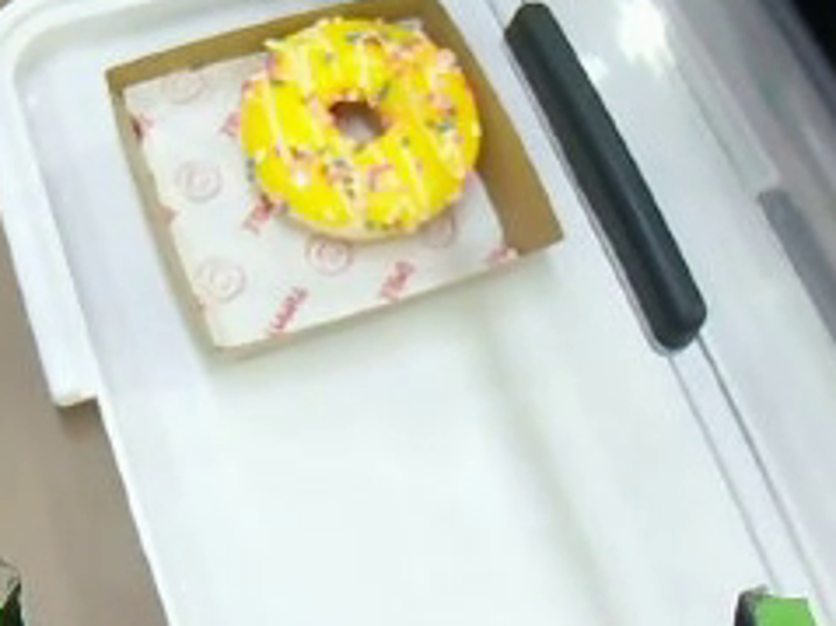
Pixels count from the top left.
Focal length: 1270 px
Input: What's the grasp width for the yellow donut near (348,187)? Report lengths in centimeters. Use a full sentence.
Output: A grasp on the yellow donut near (348,187) requires a jaw opening of about 9.1 cm.
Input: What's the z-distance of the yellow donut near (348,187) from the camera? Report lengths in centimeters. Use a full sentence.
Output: From the viewpoint of this photo, the yellow donut near (348,187) is 48.0 cm away.
